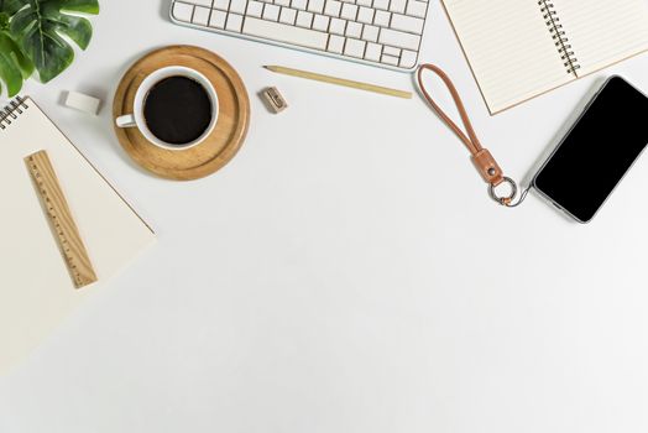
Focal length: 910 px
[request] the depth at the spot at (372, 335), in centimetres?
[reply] 105.3
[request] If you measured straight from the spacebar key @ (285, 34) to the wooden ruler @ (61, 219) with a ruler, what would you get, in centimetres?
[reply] 32.2
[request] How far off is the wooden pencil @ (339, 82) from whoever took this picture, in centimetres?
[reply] 103.0
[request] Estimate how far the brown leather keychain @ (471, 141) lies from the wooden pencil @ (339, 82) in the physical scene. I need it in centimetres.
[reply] 16.6
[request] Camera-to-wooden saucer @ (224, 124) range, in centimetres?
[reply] 100.3
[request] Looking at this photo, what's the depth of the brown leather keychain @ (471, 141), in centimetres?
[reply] 104.5
